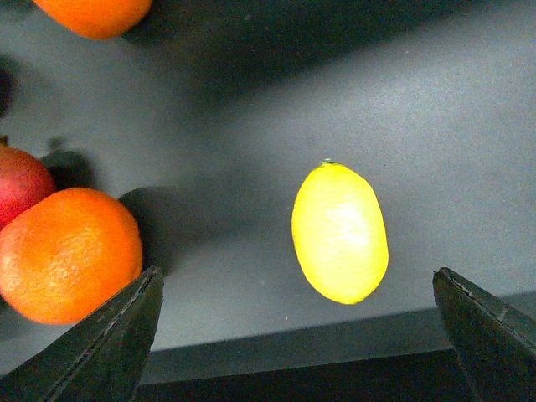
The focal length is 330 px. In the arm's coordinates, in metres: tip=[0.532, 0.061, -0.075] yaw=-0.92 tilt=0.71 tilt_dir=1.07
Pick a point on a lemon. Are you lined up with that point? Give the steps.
Lemon: at (341, 232)
Spot straight below the gripper: (332, 264)
Error right in the picture: about 0.006 m
Error up in the picture: about 0.017 m
Picture right, in the arm's axes = (cos(yaw), sin(yaw)) = (cos(-0.92), sin(-0.92)) = (0.606, -0.796)
Picture up, in the arm's axes = (-sin(yaw), cos(yaw)) = (0.796, 0.606)
Move = error right * picture right + error up * picture up = 0.006 * (0.606, -0.796) + 0.017 * (0.796, 0.606) = (0.017, 0.006) m
New position = tip + move = (0.532, 0.061) + (0.017, 0.006) = (0.549, 0.067) m
Distance to move = sqrt(0.017^2 + 0.006^2) = 0.018 m
Lined up (within 0.02 m)? 0.018 < 0.02, so yes
